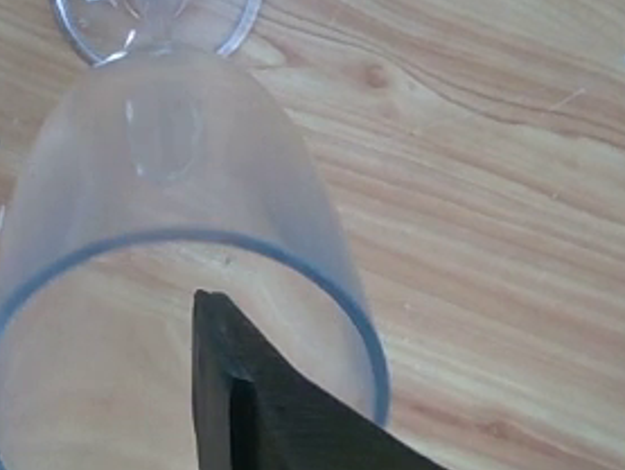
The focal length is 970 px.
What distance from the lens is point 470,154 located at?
350mm

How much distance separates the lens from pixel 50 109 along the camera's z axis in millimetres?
317

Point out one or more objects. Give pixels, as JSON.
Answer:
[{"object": "clear wine glass", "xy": [165, 227]}]

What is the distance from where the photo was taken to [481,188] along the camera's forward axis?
1.172ft

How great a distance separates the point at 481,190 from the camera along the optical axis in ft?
1.174

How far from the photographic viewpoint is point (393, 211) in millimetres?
356

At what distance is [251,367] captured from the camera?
0.350ft

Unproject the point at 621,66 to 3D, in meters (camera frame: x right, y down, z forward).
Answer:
(0.100, -0.056, 0.343)

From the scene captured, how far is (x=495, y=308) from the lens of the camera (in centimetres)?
38.3

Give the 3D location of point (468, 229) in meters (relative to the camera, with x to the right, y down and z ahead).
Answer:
(0.053, -0.003, 0.365)

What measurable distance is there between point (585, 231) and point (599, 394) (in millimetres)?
75

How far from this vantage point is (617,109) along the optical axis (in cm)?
35.1
